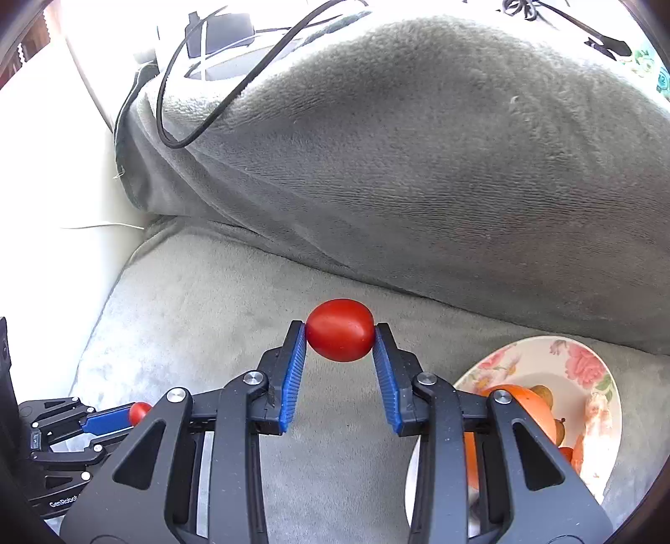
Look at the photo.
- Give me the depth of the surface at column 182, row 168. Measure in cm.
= 18.4
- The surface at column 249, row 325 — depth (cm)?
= 21.8
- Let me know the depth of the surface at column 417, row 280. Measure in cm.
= 18.2
